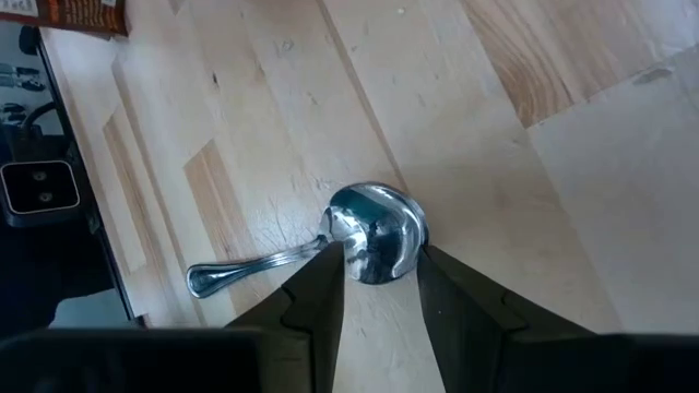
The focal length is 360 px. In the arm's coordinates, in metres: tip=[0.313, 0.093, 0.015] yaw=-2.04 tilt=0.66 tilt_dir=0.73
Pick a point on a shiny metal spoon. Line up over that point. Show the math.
Shiny metal spoon: at (372, 219)
Spot straight below the gripper: (409, 245)
Gap right in the image ≈ -0.013 m
Gap up in the image ≈ 0.008 m
Image right, in the arm's axes = (cos(yaw), sin(yaw)) = (cos(-2.04), sin(-2.04)) = (-0.452, -0.892)
Image up, in the arm's axes = (-sin(yaw), cos(yaw)) = (0.892, -0.452)
Move = gap right · image right + gap up · image up = -0.013 · (-0.452, -0.892) + 0.008 · (0.892, -0.452) = (0.013, 0.008) m
New position = tip + move = (0.313, 0.093) + (0.013, 0.008) = (0.326, 0.101) m
Distance to move = √(0.013² + 0.008²) = 0.015 m
Lined up before the move (within 0.02 m)? 0.015 < 0.02, so yes
